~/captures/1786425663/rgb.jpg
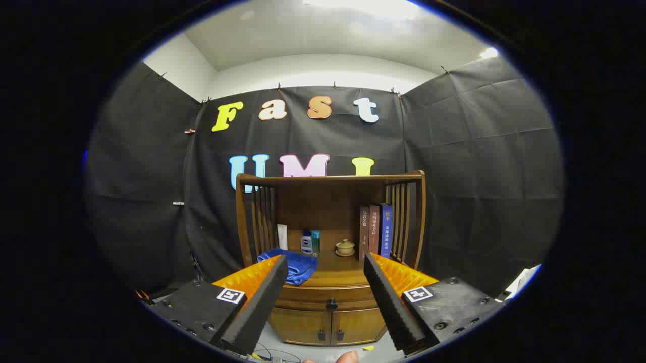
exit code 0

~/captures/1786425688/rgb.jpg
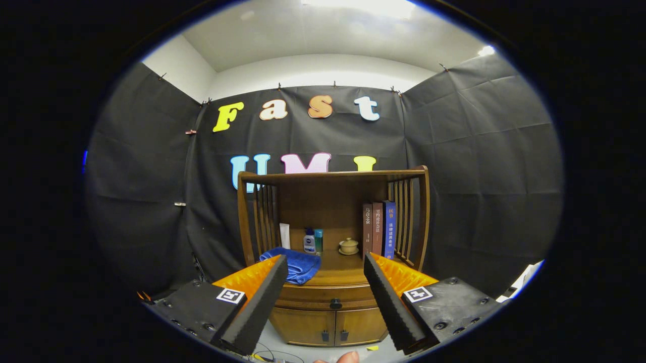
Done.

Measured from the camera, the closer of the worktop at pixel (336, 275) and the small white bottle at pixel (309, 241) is the worktop.
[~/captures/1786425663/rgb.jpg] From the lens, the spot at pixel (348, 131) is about 1.244 m away.
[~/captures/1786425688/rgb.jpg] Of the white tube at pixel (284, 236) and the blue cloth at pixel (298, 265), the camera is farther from the white tube.
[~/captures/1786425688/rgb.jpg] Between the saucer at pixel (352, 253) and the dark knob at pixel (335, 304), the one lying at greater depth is the saucer.
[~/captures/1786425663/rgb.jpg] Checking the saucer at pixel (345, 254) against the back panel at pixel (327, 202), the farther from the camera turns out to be the back panel.
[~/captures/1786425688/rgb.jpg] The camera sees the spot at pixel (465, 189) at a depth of 0.742 m.
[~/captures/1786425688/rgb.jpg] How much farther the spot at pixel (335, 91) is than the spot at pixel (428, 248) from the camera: 0.324 m.
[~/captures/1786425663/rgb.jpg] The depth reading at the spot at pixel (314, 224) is 0.787 m.
